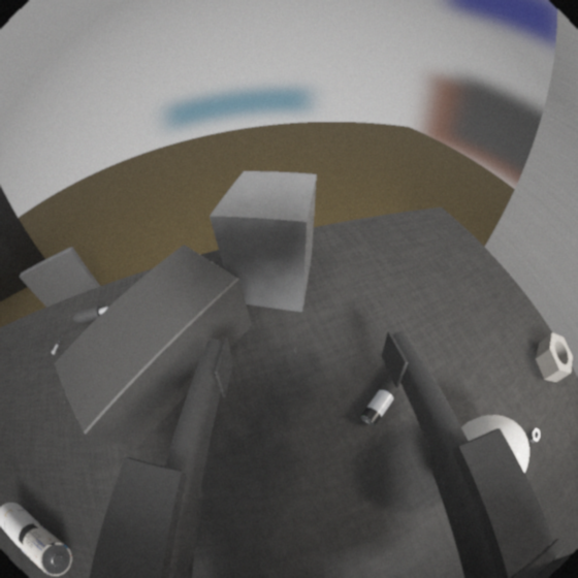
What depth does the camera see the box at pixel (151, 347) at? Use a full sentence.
The camera sees the box at pixel (151, 347) at a depth of 10.0 centimeters.
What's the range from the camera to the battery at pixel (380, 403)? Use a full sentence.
The estimated depth of the battery at pixel (380, 403) from the camera is 11.9 centimeters.
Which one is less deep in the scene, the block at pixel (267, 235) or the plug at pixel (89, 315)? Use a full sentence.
Measured from the camera, the closer of the block at pixel (267, 235) and the plug at pixel (89, 315) is the block.
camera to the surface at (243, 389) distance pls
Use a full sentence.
The estimated depth of the surface at (243, 389) from the camera is 13.7 centimeters.
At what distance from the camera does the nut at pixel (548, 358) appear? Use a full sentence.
The nut at pixel (548, 358) is at a depth of 11.5 centimeters.
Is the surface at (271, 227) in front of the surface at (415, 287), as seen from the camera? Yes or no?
Yes.
